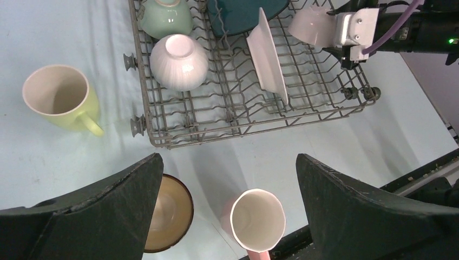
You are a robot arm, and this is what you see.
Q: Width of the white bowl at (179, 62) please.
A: 11 centimetres
